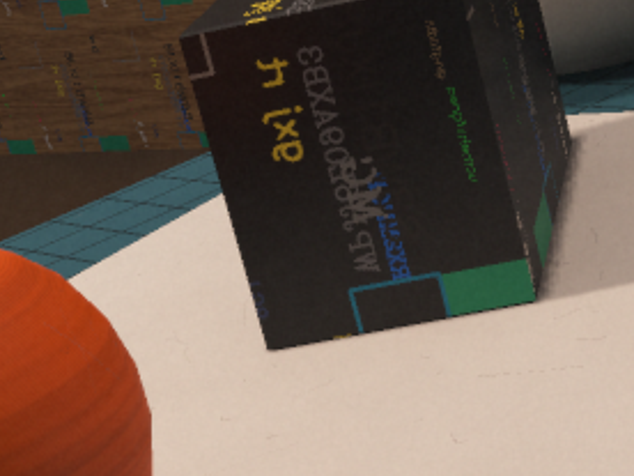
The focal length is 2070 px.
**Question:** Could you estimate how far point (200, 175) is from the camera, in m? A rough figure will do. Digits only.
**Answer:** 0.69

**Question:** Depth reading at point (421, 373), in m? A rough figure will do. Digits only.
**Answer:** 0.46

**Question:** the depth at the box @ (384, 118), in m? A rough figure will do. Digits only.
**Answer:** 0.48

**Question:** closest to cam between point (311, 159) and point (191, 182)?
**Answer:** point (311, 159)

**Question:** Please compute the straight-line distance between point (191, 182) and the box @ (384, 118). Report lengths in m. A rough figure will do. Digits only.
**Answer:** 0.21

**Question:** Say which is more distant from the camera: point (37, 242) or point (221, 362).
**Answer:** point (37, 242)

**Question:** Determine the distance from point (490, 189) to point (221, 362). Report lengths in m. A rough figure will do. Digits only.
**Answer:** 0.08

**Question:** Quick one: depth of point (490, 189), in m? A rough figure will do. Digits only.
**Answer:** 0.48

